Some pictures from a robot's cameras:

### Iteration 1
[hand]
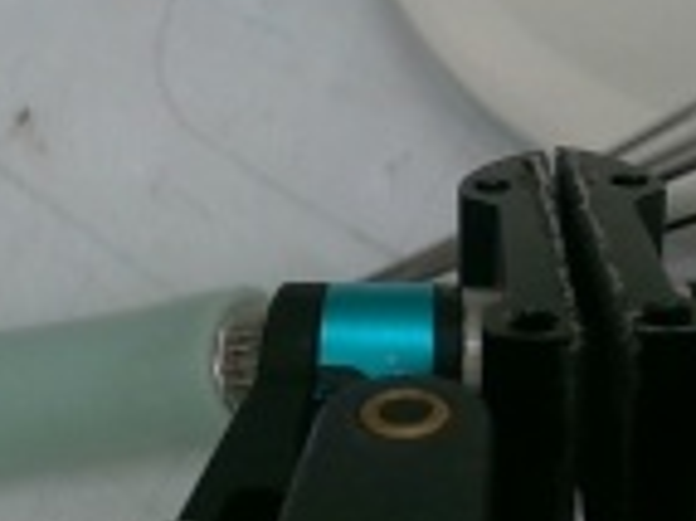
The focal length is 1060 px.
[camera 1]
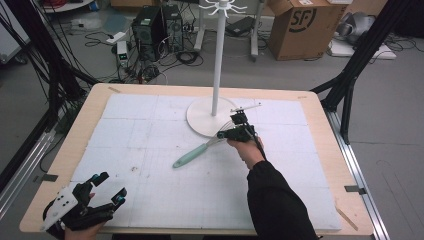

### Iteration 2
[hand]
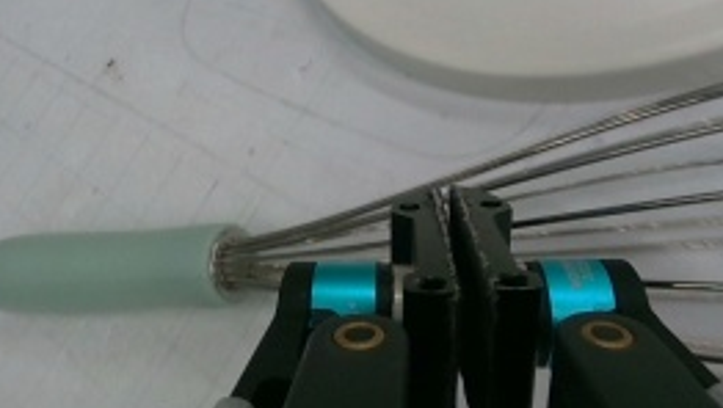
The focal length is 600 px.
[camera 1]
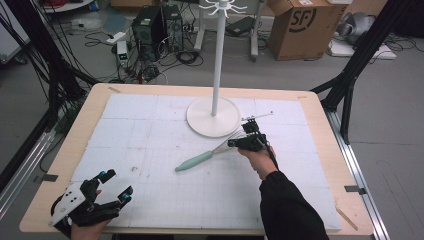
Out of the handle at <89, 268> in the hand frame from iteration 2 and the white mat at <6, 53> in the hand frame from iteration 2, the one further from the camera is the white mat.
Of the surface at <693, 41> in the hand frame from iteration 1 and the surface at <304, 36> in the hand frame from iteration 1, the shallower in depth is the surface at <693, 41> in the hand frame from iteration 1.
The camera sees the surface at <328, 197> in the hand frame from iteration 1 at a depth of one hundred eighty millimetres.
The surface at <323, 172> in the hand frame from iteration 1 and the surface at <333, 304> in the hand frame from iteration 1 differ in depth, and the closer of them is the surface at <333, 304> in the hand frame from iteration 1.
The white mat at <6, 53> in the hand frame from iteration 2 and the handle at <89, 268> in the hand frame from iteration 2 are one hundred forty-two millimetres apart.
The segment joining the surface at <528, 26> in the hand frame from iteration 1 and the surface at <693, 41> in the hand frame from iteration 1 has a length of twenty-six millimetres.
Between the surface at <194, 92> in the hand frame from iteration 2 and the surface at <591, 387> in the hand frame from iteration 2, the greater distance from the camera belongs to the surface at <194, 92> in the hand frame from iteration 2.
